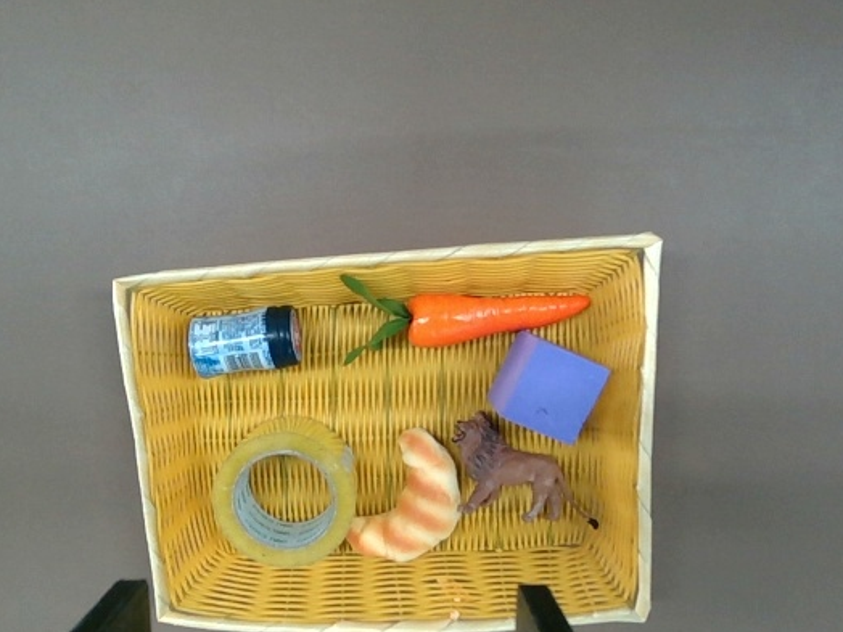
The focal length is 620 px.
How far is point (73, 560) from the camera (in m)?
0.56
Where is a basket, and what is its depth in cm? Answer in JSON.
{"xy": [192, 418], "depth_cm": 52.4}
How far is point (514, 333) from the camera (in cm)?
50.4
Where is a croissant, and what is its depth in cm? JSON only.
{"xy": [406, 531], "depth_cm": 50.1}
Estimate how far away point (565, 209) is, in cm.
48.8
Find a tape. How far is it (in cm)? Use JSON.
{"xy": [271, 539], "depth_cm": 49.2}
